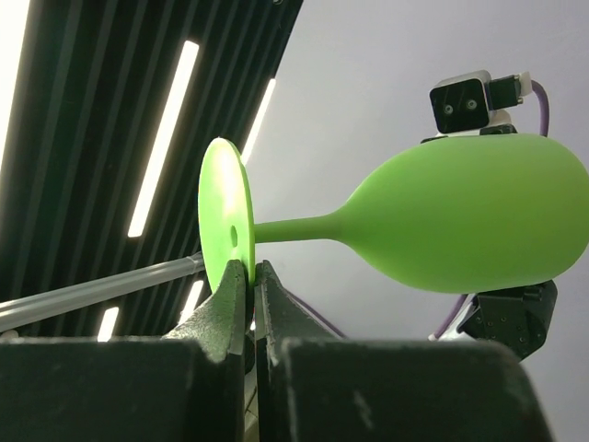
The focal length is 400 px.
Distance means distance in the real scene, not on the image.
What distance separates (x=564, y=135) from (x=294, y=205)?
49.0 centimetres

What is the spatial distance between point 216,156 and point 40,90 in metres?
1.758

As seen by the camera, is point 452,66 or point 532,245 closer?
point 532,245

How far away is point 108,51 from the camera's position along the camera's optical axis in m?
1.674

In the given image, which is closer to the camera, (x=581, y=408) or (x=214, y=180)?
(x=214, y=180)

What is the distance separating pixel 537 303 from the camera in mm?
363

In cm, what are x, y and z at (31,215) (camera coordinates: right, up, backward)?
(-119.8, 2.8, -170.0)

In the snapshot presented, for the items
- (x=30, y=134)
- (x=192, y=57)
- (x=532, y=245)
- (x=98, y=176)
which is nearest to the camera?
(x=532, y=245)

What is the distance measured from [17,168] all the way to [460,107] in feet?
5.908

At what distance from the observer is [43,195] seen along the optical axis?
5.644ft

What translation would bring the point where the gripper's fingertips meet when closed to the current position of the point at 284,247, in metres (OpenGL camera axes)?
(-0.009, -0.043, -0.769)

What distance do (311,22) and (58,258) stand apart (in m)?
1.781

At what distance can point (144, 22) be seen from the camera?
1.762 m

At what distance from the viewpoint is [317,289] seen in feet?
2.919

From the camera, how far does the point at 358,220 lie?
15.6cm

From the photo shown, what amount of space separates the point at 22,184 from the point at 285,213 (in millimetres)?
1370

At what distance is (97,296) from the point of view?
0.695 meters

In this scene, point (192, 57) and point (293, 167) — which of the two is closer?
point (293, 167)

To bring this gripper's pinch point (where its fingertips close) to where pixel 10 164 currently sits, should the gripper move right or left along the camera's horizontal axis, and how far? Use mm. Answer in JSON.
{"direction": "left", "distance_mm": 1166}

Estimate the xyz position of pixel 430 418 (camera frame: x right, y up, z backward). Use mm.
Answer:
(10, -15, -32)

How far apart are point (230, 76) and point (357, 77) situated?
1.791m

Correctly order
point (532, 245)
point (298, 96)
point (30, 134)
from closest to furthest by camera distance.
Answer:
point (532, 245), point (298, 96), point (30, 134)

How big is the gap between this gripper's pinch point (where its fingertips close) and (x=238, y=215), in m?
0.024

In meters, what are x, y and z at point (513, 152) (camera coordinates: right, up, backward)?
(0.080, 0.025, -0.155)

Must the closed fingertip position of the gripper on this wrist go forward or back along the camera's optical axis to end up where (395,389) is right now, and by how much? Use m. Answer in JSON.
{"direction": "back", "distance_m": 0.116}

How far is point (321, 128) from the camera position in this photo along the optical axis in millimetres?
842

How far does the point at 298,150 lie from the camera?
0.872 meters
